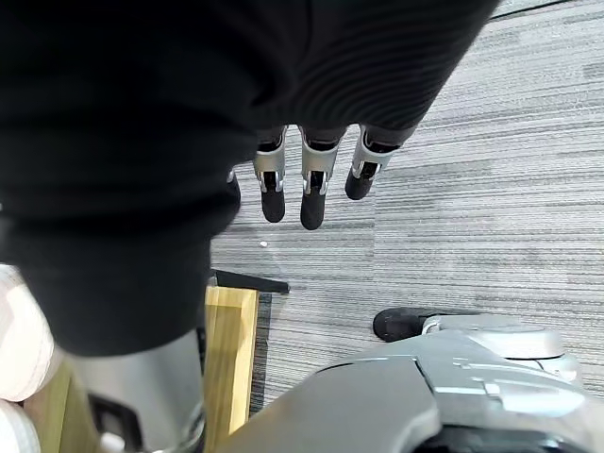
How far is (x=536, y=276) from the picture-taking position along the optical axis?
459 mm

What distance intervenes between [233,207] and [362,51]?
4.0 cm

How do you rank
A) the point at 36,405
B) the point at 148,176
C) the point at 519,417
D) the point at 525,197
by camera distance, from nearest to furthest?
the point at 148,176, the point at 519,417, the point at 36,405, the point at 525,197

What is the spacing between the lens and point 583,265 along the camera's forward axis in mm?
439

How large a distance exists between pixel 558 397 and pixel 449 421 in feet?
0.166

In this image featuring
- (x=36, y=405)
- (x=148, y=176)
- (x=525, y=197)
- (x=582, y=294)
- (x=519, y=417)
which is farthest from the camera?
(x=525, y=197)

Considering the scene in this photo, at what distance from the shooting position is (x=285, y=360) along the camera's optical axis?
0.584 metres

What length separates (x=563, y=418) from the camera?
0.096 m

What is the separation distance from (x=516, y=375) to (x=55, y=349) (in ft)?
0.892

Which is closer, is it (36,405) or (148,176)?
(148,176)

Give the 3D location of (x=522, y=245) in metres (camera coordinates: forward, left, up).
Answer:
(0.474, -0.383, -0.012)

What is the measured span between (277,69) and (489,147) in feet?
1.999

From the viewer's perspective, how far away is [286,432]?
8.0cm

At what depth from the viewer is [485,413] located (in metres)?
0.094

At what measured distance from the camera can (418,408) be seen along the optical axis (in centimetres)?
9.5

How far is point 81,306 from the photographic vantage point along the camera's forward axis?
44 millimetres

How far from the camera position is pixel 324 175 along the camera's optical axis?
0.534 feet

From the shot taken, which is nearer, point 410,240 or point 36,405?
point 36,405

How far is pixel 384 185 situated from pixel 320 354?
363 millimetres

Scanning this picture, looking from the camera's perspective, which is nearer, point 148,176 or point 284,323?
point 148,176

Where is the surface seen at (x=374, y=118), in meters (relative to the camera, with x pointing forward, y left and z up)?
(0.081, -0.023, 0.034)

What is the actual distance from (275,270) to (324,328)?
6.40 inches

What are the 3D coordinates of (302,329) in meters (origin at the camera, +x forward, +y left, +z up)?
(0.583, -0.017, -0.187)
